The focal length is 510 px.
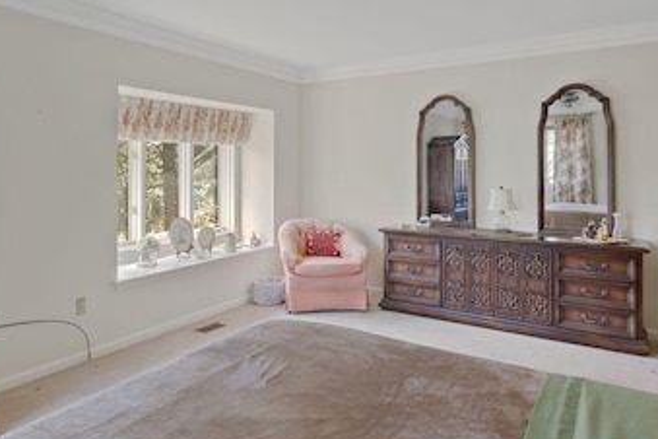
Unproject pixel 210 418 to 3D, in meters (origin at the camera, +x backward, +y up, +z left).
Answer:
(-1.46, -0.55, 0.34)

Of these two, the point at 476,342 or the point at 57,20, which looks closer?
the point at 57,20

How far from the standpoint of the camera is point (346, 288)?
194 inches

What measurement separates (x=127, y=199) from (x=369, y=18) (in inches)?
96.5

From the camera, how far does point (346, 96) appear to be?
5.53m

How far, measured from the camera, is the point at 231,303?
4.94 meters

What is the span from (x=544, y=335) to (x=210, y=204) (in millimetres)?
3161

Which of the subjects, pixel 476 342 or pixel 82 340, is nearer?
pixel 82 340

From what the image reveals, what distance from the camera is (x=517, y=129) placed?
4803 millimetres

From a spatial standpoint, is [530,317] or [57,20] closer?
[57,20]

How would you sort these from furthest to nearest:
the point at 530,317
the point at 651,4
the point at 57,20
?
1. the point at 530,317
2. the point at 651,4
3. the point at 57,20

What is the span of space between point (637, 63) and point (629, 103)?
0.32 m

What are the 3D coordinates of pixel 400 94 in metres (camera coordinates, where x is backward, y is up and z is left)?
(-5.25, 1.29, -0.69)

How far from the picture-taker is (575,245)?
14.0 feet

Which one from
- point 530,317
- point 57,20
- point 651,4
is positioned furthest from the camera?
point 530,317

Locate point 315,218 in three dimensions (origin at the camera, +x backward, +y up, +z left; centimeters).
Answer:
(-572, 3, 19)

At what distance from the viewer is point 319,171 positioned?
5760 millimetres

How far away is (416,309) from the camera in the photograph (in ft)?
16.2

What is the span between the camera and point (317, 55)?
4880 mm

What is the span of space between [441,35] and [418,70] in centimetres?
82

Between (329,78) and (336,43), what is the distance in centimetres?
111

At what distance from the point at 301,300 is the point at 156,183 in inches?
67.2

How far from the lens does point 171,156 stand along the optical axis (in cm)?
461
